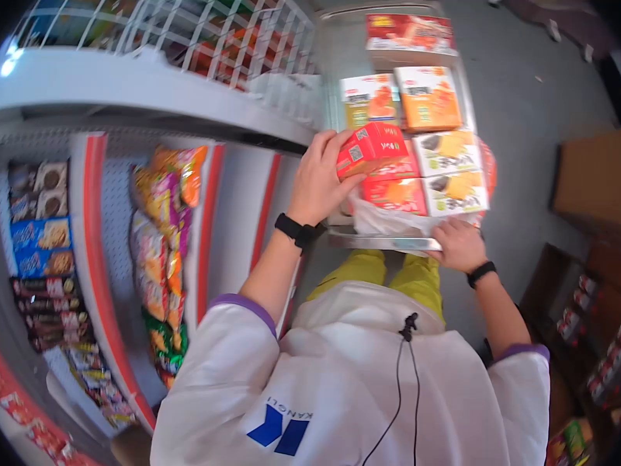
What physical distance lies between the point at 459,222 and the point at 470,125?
11.10 inches

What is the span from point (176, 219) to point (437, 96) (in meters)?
0.668

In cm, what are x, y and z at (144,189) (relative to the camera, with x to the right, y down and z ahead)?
(-40.2, -10.8, 47.1)

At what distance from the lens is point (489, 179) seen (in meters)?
0.431

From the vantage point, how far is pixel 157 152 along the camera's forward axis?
0.563 metres

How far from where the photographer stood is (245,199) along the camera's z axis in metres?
0.891

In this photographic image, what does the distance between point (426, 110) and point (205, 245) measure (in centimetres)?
64.9

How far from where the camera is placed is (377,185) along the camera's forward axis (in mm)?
545

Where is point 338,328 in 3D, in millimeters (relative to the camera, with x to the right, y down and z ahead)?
(40, 135, 316)

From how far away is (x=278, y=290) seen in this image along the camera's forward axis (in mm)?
340

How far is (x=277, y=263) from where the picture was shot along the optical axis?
335mm

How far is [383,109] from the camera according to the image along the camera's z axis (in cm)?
46.6

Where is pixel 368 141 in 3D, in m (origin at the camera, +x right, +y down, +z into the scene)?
(0.071, -0.113, 0.272)

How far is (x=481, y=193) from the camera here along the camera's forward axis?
42.6 cm

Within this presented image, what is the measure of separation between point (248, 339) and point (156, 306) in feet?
1.639

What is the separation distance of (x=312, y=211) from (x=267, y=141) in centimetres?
131.5

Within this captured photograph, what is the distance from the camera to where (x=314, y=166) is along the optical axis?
1.050ft
